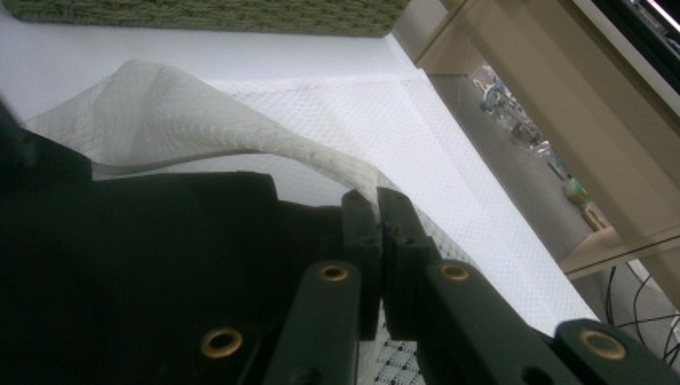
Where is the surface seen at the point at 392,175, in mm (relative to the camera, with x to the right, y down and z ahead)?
(50, -17, 324)

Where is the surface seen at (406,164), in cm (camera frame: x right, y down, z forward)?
(6.7, -2.8, 34.1)

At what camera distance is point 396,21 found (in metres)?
0.422

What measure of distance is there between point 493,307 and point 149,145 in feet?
0.654

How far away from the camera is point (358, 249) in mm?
82

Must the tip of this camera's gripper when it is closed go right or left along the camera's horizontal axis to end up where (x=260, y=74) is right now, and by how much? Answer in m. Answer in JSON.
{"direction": "left", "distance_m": 0.078}

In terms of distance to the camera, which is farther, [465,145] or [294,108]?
[465,145]

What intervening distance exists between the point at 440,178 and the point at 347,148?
0.108m

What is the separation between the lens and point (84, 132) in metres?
0.204

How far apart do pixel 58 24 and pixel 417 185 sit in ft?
1.007

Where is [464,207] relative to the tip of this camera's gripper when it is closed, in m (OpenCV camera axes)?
(0.118, 0.006, 0.238)

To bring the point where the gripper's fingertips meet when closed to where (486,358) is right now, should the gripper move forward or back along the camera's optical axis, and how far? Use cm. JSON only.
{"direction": "back", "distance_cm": 6.3}

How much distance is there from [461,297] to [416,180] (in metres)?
0.280

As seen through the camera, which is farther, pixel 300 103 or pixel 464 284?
pixel 300 103

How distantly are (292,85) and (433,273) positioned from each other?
28.2cm

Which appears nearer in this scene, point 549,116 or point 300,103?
point 300,103

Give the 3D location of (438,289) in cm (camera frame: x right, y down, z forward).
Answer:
(1.9, 1.8, 6.6)

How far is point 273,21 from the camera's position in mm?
331

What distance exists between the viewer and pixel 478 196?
371 millimetres

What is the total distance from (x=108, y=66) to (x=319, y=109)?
0.543 feet

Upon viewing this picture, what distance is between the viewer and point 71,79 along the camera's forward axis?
22.7cm

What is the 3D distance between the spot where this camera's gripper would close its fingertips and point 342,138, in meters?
0.212

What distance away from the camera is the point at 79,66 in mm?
234

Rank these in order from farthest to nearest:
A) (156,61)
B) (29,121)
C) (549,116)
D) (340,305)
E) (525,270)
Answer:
1. (549,116)
2. (525,270)
3. (156,61)
4. (29,121)
5. (340,305)

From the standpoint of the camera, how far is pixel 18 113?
7.98 inches

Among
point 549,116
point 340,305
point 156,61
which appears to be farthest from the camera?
point 549,116

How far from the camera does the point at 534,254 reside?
36.9 centimetres
